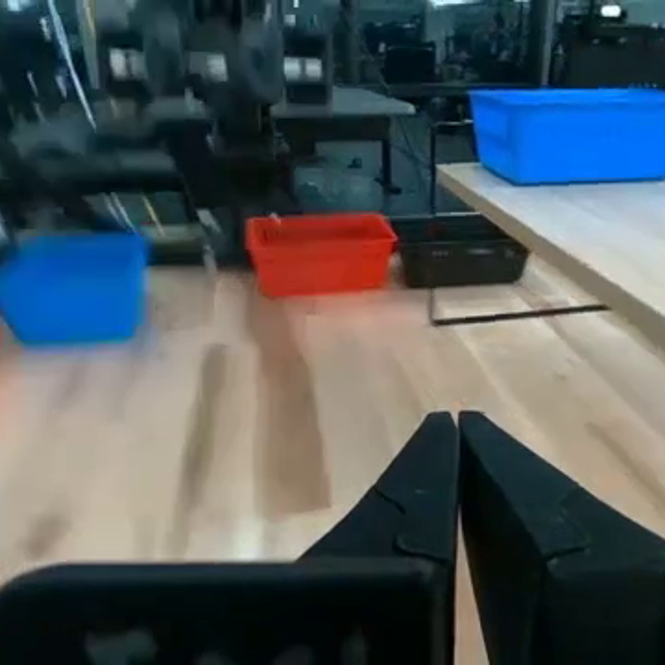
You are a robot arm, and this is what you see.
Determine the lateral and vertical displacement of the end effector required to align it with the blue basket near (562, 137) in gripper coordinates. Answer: It's 10.2 cm to the right and 3.9 cm up.
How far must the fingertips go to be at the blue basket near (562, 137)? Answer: About 36.7 cm from the blue basket near (562, 137).
